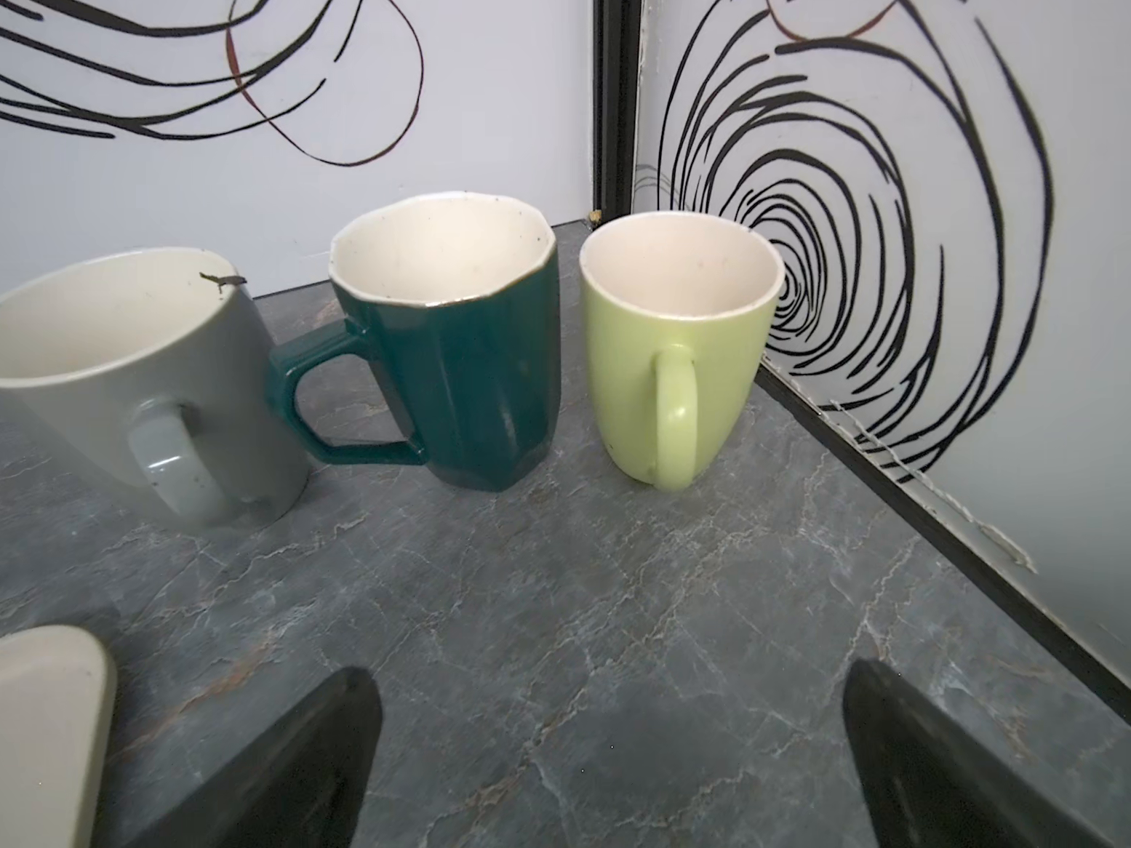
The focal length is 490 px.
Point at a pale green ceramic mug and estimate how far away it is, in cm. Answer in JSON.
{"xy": [685, 276], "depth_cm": 23.6}
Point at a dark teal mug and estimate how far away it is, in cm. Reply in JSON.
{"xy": [443, 268], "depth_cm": 22.0}
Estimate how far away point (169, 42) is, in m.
0.303
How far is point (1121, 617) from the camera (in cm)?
22.5
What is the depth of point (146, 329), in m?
0.197
